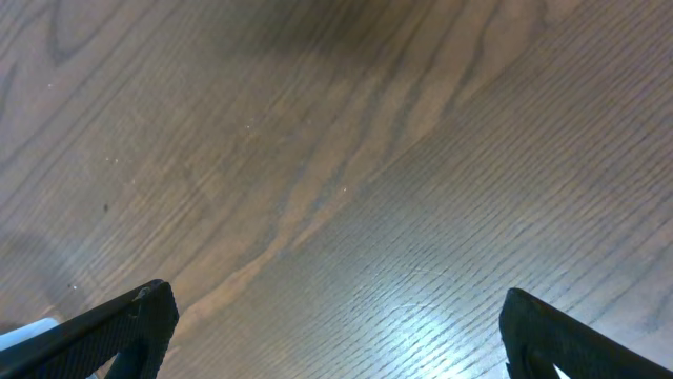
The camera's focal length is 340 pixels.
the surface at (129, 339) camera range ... 7.7 centimeters
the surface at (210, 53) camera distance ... 25.5 centimeters
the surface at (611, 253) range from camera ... 20.6 centimeters
